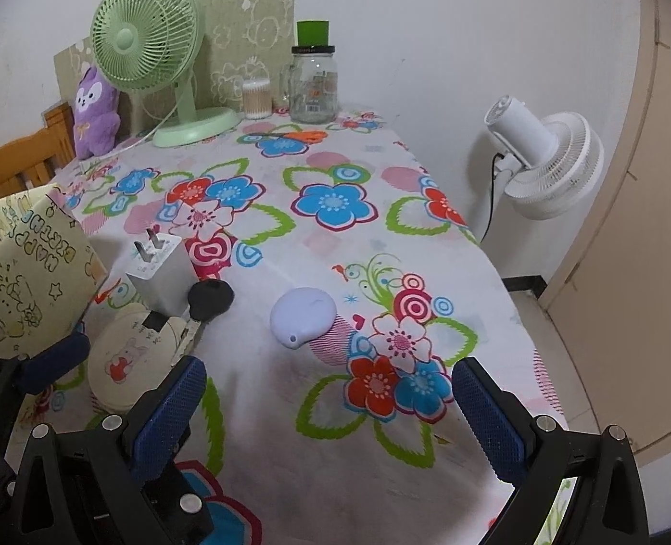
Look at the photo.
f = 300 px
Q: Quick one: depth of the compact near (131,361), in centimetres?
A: Around 15 cm.
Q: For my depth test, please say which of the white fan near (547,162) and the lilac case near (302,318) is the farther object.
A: My answer is the white fan.
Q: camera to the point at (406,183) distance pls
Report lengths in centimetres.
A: About 32 cm from the camera.
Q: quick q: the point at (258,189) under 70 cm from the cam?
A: yes
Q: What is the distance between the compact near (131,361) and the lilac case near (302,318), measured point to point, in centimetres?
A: Just about 11 cm.
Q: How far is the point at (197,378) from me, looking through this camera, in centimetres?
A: About 10 cm from the camera.
